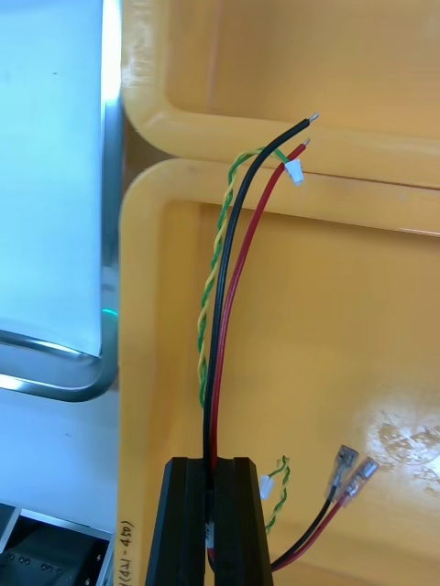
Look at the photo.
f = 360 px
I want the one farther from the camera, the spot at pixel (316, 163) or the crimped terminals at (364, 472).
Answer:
crimped terminals at (364, 472)
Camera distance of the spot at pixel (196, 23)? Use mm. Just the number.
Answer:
155
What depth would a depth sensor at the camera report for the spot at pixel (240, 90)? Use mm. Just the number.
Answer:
178
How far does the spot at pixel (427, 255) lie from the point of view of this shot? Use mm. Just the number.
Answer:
189
